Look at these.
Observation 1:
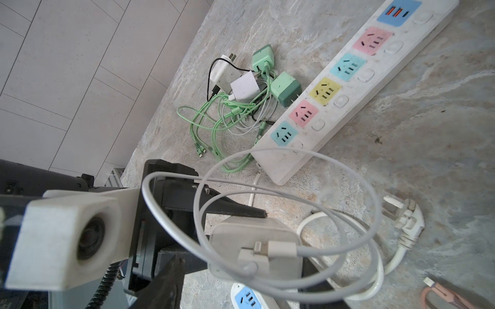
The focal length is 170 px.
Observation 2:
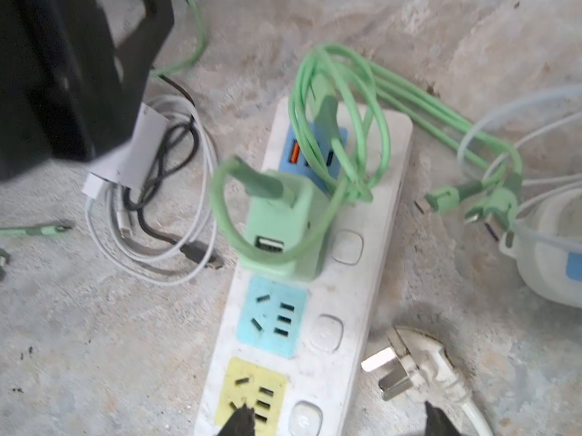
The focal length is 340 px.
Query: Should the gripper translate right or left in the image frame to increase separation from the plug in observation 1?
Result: Left.
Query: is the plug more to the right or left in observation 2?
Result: Right.
